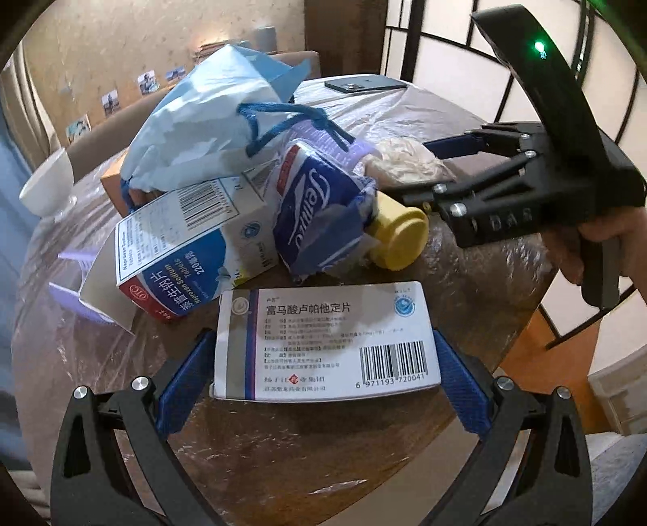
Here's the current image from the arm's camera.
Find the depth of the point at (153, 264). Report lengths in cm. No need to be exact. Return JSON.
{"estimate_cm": 8}
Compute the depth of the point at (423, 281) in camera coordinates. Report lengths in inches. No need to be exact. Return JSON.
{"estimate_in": 5}
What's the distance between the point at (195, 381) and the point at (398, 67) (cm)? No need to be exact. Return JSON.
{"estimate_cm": 158}
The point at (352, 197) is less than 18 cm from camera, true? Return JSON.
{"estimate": true}
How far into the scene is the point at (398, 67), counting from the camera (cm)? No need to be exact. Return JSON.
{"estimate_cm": 104}
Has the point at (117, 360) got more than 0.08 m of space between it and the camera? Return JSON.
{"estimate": true}
